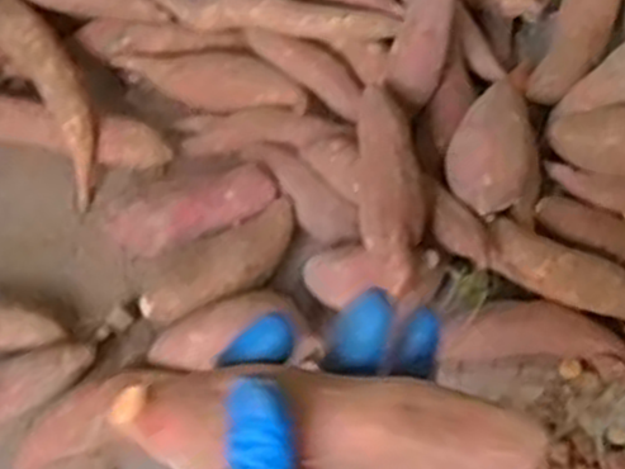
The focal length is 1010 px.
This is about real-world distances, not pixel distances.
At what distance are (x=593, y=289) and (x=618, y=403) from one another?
0.216ft

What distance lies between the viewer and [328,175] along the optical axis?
609mm

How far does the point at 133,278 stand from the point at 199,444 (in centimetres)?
34.1

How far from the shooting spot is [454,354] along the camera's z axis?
1.867 ft

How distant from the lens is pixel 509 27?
651mm

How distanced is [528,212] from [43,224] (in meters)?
0.30

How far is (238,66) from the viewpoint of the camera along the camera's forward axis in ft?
2.16

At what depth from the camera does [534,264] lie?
558 millimetres

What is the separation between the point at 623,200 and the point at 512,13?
5.56 inches

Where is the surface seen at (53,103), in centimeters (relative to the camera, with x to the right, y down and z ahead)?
(-15.5, -8.2, 64.9)

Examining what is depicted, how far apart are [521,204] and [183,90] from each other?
236 millimetres

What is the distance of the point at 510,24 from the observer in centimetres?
65.3

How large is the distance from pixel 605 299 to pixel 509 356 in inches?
2.53

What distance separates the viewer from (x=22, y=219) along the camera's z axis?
0.67 m

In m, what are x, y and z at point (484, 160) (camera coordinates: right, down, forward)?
(0.098, -0.042, 0.561)

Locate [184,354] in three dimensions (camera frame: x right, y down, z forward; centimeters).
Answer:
(-6.6, 6.4, 56.7)

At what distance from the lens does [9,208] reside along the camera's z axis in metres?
0.68

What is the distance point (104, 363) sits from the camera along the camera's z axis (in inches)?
23.75
